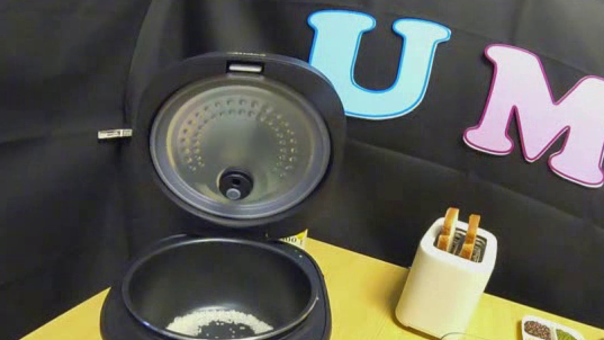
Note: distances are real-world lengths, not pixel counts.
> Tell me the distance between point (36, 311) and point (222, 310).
730mm.
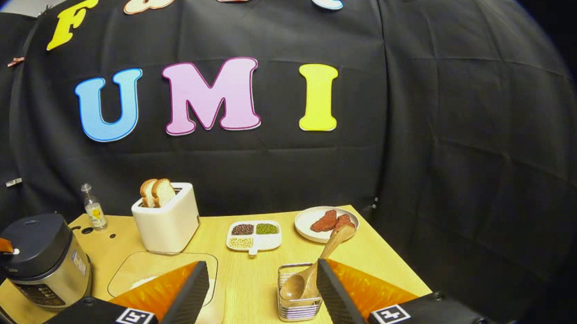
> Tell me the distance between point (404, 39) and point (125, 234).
1440mm.
